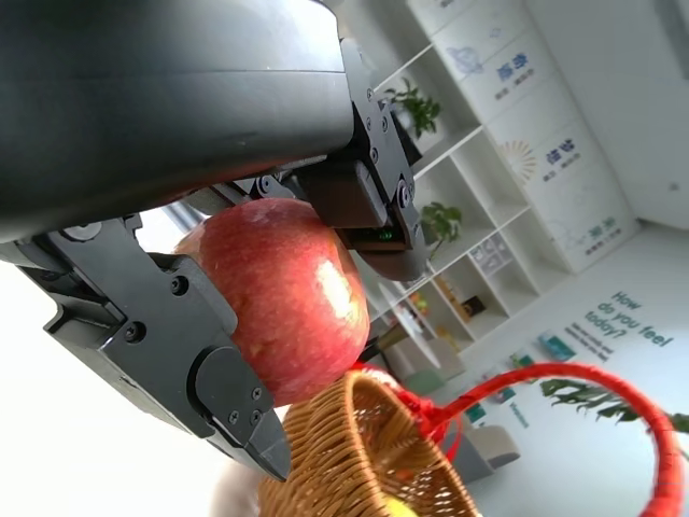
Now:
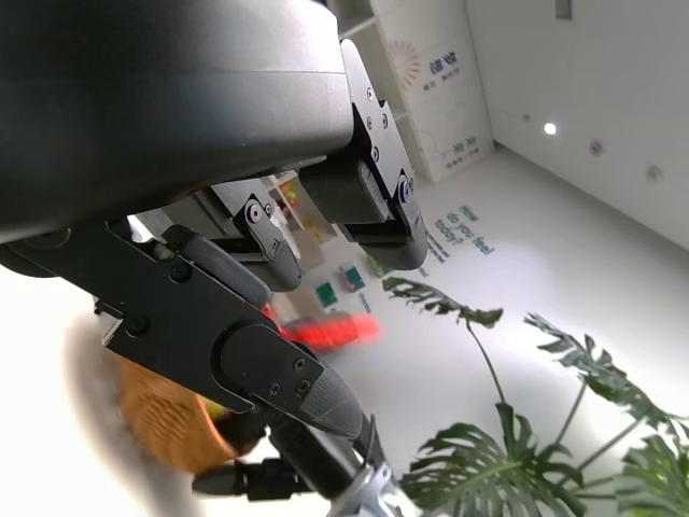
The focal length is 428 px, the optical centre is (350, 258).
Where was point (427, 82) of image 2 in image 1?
[547, 173]
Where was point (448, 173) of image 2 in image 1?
[589, 261]
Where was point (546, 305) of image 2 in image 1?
out of view
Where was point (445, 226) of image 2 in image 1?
[598, 319]
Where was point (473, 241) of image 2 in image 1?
[640, 332]
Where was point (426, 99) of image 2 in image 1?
[549, 189]
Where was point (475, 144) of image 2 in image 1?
[615, 226]
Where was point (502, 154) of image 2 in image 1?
[650, 230]
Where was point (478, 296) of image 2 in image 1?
[664, 397]
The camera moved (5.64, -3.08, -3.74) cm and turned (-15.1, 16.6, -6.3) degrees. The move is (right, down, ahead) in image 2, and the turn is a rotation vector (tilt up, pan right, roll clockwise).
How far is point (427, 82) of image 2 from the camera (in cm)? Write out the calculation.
Match in image 1: (547, 173)
Lens distortion: small
Corrected for the turn = (547, 173) rotated by (15.1, -16.6, 6.3) degrees = (434, 76)
Shift in x = 434 - 427 = 7 px, too small to triangulate
Estimated depth: about 365.5 cm
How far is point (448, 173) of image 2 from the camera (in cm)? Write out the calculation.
Match in image 1: (589, 261)
Lens distortion: small
Corrected for the turn = (589, 261) rotated by (15.1, -16.6, 6.3) degrees = (453, 169)
Shift in x = 453 - 448 = 5 px, too small to triangulate
Estimated depth: about 420.2 cm
